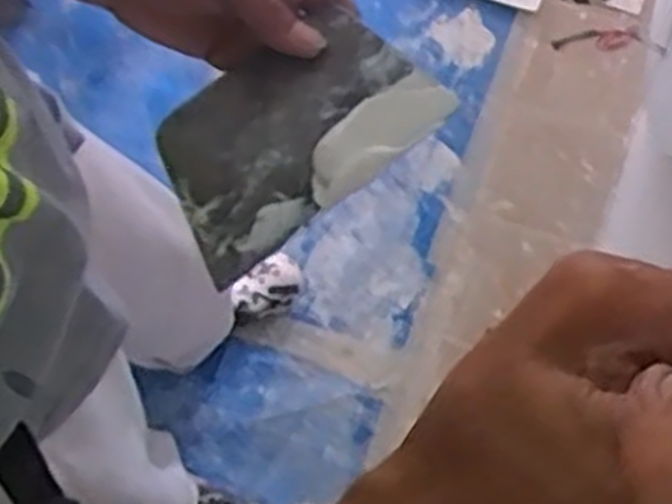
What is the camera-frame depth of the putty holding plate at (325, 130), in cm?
50.7
